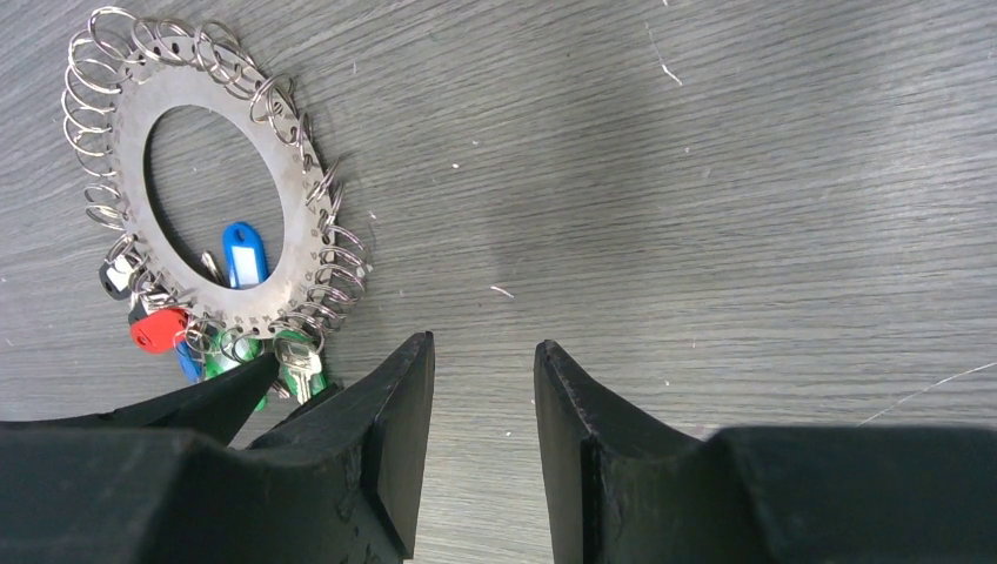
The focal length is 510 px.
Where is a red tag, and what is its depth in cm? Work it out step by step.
Position in the image: (156, 331)
Edge pixels: (154, 313), (167, 350)
Size in the image = √((167 - 154)² + (350 - 313)²) = 39 px
Physical size ≈ 2.3 cm
Distance from the camera = focal length × physical size / size in the image = 510 × 2.3 / 39 = 30.1 cm
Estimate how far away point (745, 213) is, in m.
0.152
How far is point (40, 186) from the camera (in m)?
0.289
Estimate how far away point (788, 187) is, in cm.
14.5
